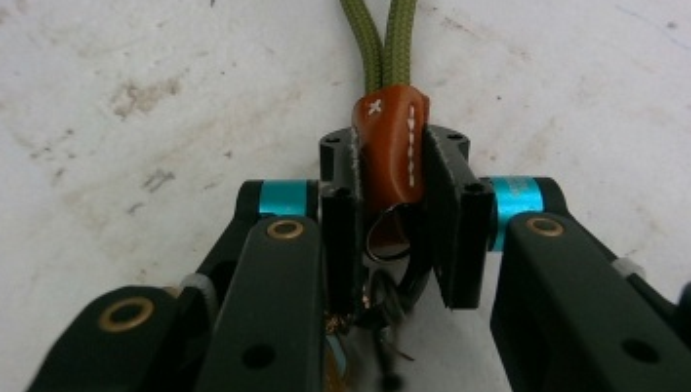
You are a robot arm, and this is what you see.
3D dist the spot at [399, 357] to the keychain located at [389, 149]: 48mm
